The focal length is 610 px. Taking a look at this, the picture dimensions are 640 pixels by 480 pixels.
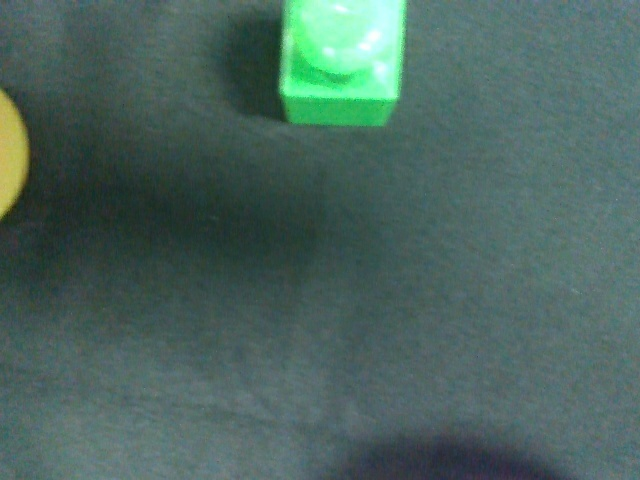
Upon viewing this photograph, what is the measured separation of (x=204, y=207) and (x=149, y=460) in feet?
0.280

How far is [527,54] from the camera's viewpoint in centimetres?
19.8

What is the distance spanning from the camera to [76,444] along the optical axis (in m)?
0.203

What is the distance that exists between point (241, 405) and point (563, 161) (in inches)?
5.19

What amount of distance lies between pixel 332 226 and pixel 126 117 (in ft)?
0.252

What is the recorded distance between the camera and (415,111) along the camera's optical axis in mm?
199

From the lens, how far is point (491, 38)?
199 mm

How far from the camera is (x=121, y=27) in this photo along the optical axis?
201mm

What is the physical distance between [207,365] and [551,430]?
0.114m

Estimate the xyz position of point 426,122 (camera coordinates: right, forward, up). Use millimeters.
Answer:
(34, 199, 39)

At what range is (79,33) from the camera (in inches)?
7.94

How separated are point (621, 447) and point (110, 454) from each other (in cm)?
16.6

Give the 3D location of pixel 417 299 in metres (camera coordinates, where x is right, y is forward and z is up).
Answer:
(0.032, 0.200, -0.019)

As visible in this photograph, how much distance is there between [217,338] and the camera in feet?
0.660

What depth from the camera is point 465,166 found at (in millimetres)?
199

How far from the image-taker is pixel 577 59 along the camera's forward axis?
198 mm

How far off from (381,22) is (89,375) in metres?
0.145

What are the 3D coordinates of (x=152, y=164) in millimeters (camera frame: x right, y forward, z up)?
(-56, 201, 25)
